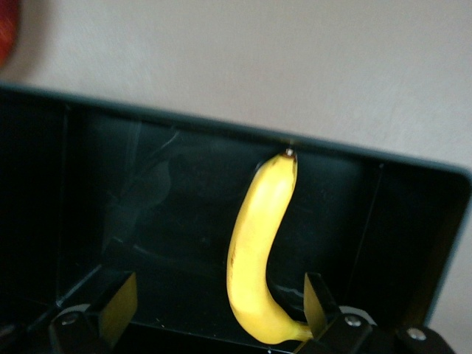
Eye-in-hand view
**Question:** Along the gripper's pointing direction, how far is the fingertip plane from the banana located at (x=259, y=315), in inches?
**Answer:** roughly 3.3 in

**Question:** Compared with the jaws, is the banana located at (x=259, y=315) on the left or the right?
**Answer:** right

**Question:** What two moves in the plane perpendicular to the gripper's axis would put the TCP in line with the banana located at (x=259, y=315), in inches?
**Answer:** 1.2 in right / 2.6 in down

